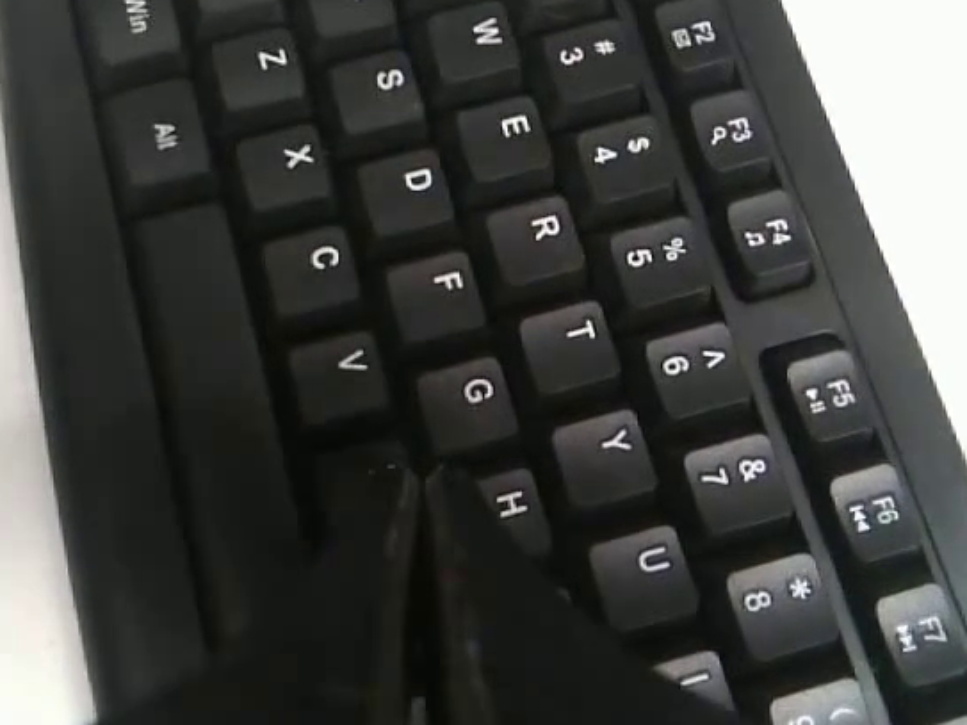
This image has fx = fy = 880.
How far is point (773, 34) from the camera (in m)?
0.16
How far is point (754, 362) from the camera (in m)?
0.15
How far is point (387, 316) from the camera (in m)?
0.15
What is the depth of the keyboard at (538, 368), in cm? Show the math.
Actual size ≈ 14.9 cm
Endpoints: (40, 368), (925, 368)
Apparent size = 925 - 40 = 885 px
Depth = focal length * actual size / apparent size = 880 * 14.9 / 885 = 14.8 cm
